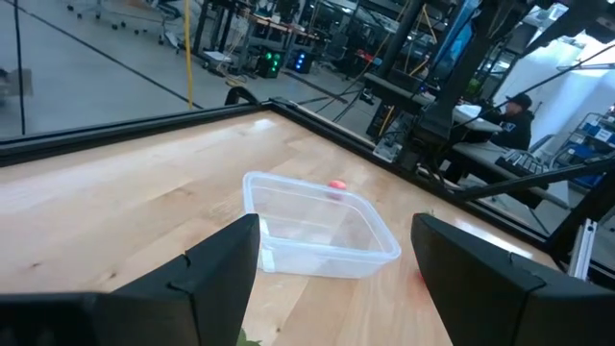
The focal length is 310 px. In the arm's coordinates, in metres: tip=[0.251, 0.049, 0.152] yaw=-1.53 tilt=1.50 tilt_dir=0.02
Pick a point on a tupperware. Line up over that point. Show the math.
Tupperware: pixel (322, 231)
Going straight down, the gripper lands: below the image
Gap right in the image ≈ 0.068 m
Gap up in the image ≈ 0.253 m
Image right, in the arm's axes = (cos(yaw), sin(yaw)) = (cos(-1.53), sin(-1.53)) = (0.041, -0.999)
Image up, in the arm's axes = (-sin(yaw), cos(yaw)) = (0.999, 0.041)
Move = gap right × image right + gap up × image up = 0.068 × (0.041, -0.999) + 0.253 × (0.999, 0.041) = (0.256, -0.058) m
Goal = tip + move = (0.251, 0.049) + (0.256, -0.058) = (0.507, -0.009) m
Length of the move = √(0.256² + (-0.058)²) = 0.262 m
Lined up before moving (within 0.02 m)? 0.262 ≥ 0.02, so no
